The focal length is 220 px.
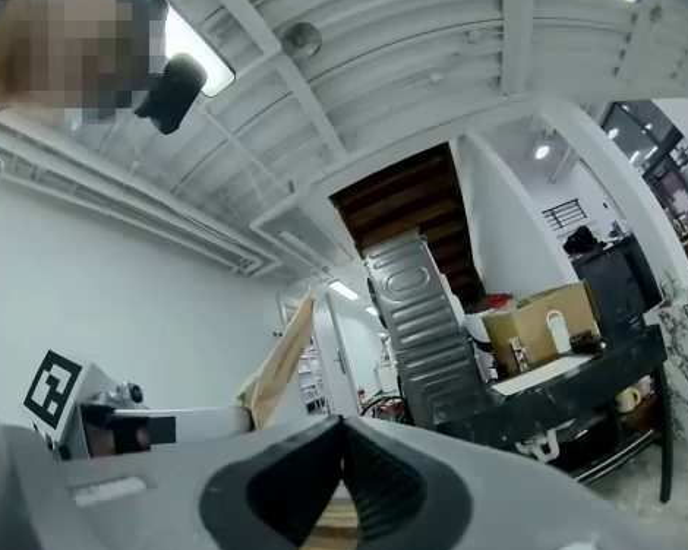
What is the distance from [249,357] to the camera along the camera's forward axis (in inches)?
83.91

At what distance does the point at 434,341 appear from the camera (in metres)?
1.396

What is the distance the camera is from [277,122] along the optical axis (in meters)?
1.549

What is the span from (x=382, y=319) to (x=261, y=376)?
1.508 metres

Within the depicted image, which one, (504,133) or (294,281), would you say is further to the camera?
(294,281)

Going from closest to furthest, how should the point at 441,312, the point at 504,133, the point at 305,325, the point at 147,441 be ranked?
1. the point at 147,441
2. the point at 305,325
3. the point at 441,312
4. the point at 504,133

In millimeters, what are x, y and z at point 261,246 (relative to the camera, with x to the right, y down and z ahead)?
(-917, -333, 2389)

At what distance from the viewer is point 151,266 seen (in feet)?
5.215

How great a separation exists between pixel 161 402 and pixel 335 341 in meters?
2.253

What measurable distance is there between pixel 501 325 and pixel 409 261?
77.7 centimetres

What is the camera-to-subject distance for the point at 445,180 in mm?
2217

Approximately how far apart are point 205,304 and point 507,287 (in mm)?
3158

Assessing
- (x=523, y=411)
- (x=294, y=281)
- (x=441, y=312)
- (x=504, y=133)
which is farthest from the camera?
(x=294, y=281)

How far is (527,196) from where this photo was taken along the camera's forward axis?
1.408m

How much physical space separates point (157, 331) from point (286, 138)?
1888mm

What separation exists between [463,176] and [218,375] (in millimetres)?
3212

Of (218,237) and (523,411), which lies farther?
(218,237)

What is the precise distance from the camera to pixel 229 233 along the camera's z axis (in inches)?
78.07

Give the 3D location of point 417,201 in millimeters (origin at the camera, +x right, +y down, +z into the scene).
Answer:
(805, -823, 2361)

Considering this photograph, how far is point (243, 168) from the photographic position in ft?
5.915

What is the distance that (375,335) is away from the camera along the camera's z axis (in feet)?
14.777

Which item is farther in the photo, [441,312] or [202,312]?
[202,312]

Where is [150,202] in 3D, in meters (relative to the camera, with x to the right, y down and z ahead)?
(-1.587, -0.660, 1.466)
